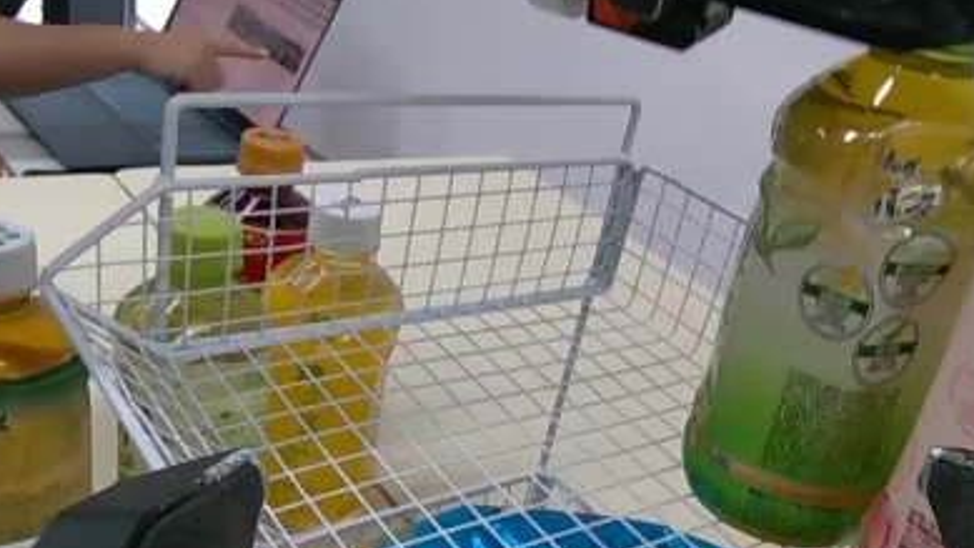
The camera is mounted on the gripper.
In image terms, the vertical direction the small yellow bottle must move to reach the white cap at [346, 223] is up.
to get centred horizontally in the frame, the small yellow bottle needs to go right.
